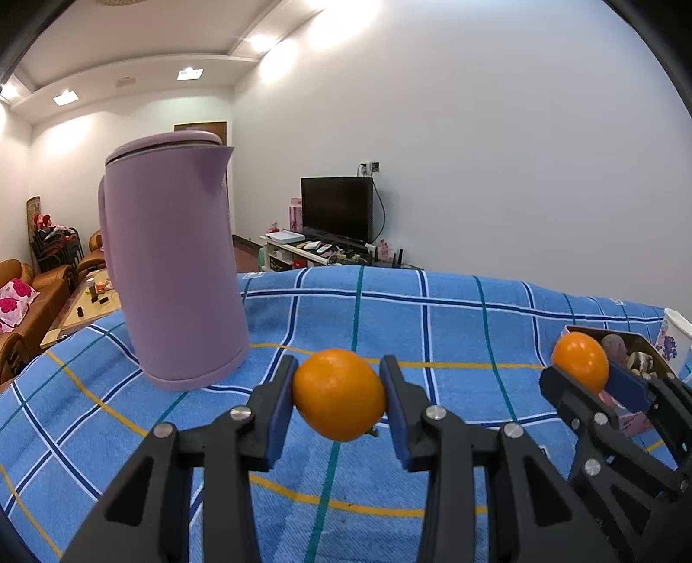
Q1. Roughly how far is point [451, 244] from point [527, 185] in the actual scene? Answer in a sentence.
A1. I get 56.8 cm.

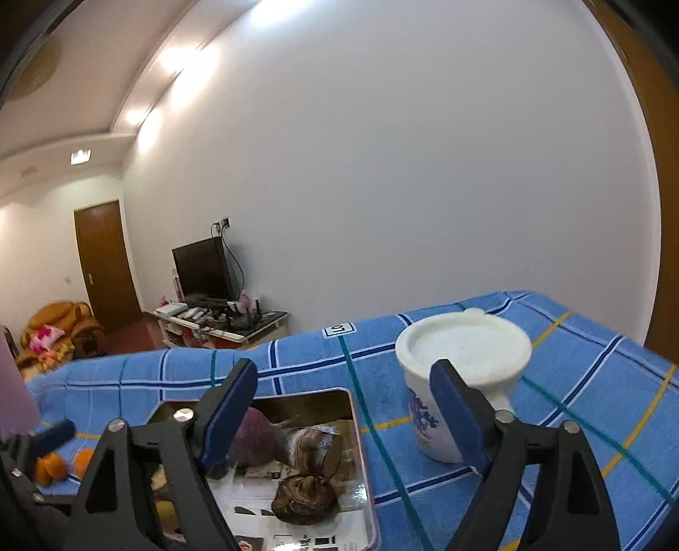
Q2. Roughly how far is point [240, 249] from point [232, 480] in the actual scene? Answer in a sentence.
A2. I get 164.3 cm.

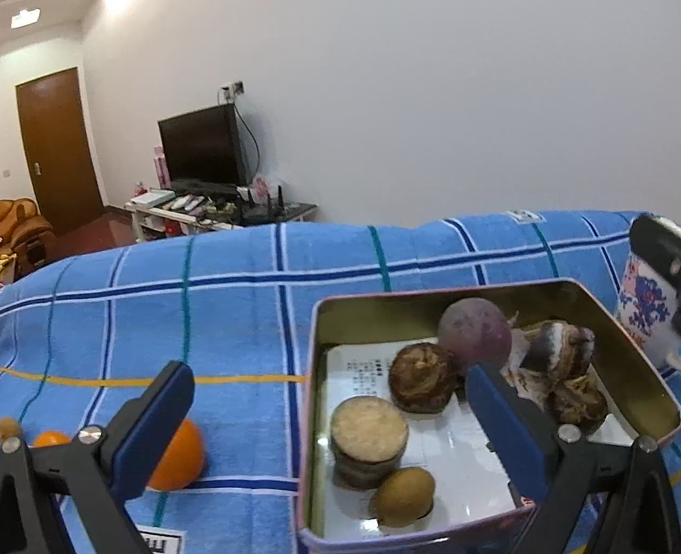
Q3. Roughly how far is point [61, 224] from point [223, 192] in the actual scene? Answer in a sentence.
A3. I get 308.9 cm.

